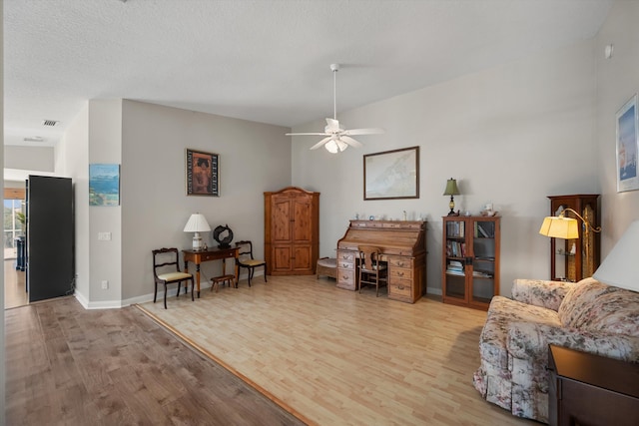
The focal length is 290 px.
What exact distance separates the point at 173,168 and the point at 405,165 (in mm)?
3987

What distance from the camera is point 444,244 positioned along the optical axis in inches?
163

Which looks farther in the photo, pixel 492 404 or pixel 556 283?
pixel 556 283

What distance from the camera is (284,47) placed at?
320 cm

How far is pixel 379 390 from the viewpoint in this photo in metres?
2.22

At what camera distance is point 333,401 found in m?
2.11

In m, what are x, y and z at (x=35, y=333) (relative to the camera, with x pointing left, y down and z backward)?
(3.36, 1.43, -3.38)

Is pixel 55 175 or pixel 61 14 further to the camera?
pixel 55 175

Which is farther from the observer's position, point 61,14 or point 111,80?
point 111,80

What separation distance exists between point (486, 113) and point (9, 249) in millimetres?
14227

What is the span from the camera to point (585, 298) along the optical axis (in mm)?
2195

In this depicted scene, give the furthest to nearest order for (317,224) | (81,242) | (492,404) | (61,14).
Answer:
1. (317,224)
2. (81,242)
3. (61,14)
4. (492,404)

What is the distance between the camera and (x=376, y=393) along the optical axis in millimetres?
2189

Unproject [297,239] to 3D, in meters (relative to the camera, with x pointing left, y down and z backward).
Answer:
(0.48, 0.57, -6.07)

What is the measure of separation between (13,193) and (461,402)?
43.8 ft

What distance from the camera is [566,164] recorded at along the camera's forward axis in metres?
3.46

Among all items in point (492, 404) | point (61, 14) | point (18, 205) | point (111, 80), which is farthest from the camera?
point (18, 205)

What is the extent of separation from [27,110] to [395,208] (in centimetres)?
647

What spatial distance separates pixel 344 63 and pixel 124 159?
358 cm

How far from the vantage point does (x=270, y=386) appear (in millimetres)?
2305

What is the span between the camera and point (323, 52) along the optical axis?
3.32 meters

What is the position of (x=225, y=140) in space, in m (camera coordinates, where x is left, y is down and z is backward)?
(1.85, -1.43, -5.59)

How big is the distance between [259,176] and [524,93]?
15.4 feet
